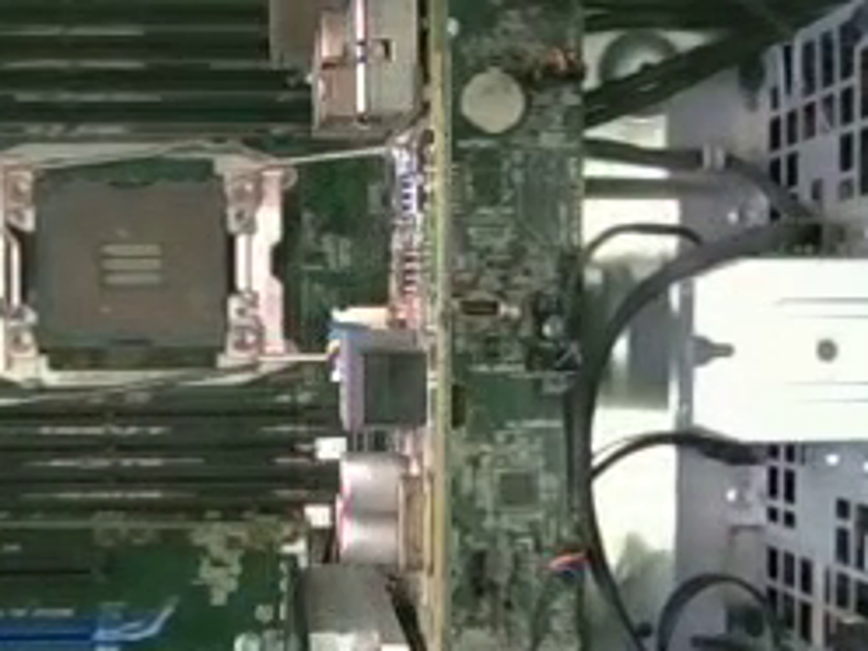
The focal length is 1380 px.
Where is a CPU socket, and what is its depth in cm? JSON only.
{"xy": [138, 250], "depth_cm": 42.9}
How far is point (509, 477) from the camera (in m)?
0.438
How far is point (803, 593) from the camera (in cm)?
42.1
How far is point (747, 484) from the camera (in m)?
0.455
